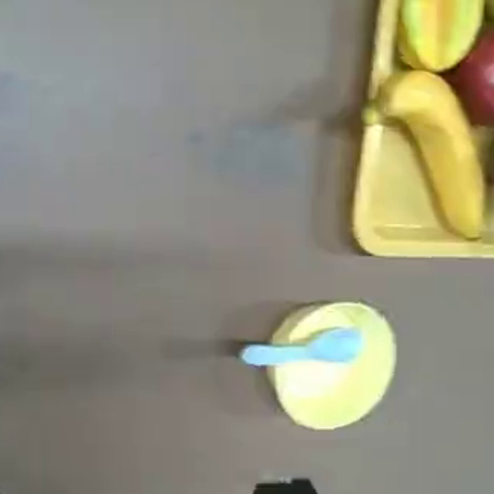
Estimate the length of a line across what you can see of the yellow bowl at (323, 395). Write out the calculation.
Physical span ~ 10.4 cm
Edges: (281, 365), (394, 365)
Span in pixels = 394 - 281 = 113 px
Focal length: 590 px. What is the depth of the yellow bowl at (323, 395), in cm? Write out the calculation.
Distance = focal length * physical span / span in pixels = 590 * 10.4 / 113 = 54.3 cm
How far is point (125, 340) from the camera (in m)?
0.512
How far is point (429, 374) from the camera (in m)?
0.618
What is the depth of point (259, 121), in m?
0.498
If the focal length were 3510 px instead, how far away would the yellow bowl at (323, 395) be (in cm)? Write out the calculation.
Distance = focal length * physical span / span in pixels = 3510 * 10.4 / 113 = 323.0 cm
